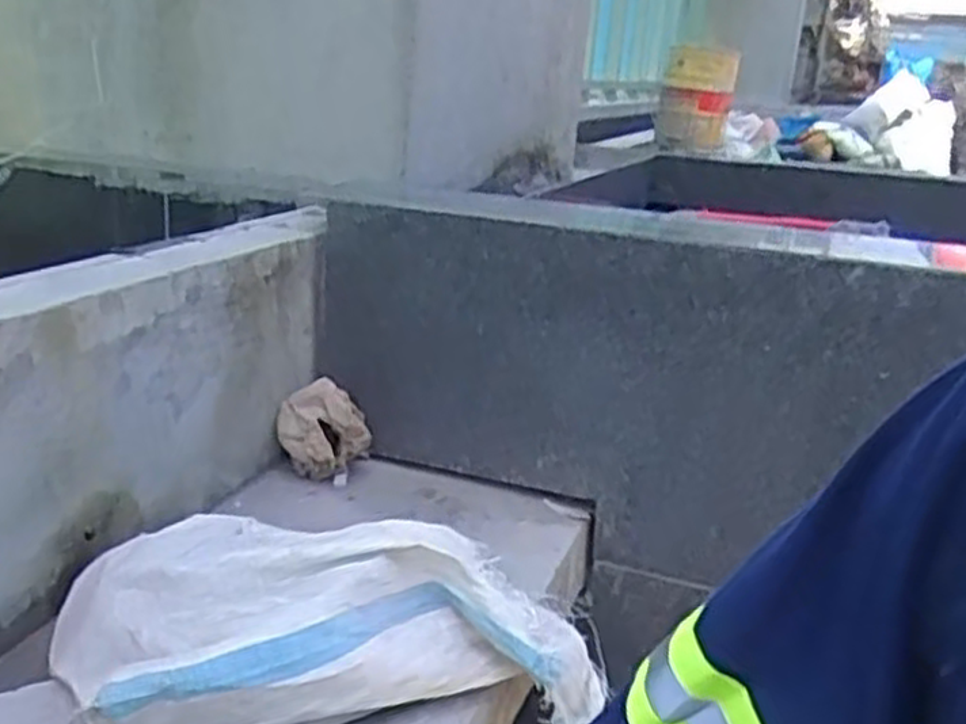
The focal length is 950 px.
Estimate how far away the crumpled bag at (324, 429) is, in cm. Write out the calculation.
Opposite edges: (295, 391), (345, 472)
Real span: about 14.4 cm
Span in pixels = sqrt((345 - 295)^2 + (472 - 391)^2) = 95 px
Depth = focal length * real span / span in pixels = 950 * 14.4 / 95 = 144.0 cm
